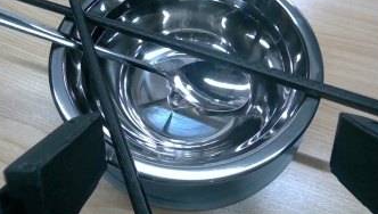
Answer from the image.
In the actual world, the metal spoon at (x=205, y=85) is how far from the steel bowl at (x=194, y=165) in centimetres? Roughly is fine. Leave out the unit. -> 6
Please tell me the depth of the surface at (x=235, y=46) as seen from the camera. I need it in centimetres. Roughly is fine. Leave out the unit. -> 17
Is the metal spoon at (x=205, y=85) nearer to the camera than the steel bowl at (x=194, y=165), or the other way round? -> steel bowl
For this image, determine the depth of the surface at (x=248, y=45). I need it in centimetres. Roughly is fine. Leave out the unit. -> 16
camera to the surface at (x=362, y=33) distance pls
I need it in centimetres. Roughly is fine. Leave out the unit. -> 20
